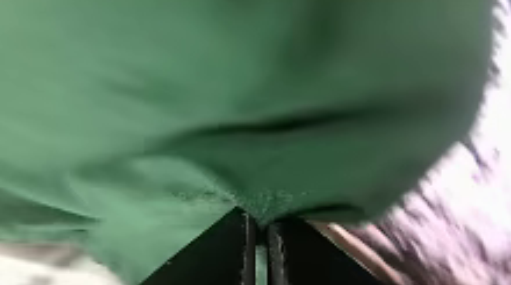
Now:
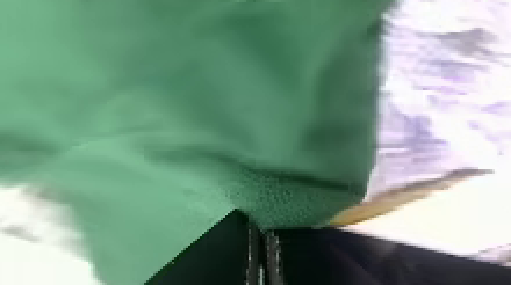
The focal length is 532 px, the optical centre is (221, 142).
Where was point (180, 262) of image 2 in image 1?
on the gripper
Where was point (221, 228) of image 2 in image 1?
on the gripper
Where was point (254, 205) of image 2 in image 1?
moved
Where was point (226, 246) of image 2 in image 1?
on the gripper
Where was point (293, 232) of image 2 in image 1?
on the gripper
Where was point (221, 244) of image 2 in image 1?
on the gripper
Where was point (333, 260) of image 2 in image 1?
on the gripper
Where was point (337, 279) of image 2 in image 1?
on the gripper
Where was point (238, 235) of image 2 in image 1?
on the gripper
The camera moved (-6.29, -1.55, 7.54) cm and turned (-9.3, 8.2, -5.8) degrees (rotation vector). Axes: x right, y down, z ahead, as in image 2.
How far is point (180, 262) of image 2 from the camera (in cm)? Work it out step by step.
In image 1: it moves with the camera, so can't triangulate
Depth by eye ≈ 12.2 cm
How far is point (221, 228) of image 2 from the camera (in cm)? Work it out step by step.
In image 1: it moves with the camera, so can't triangulate
Depth by eye ≈ 14.6 cm
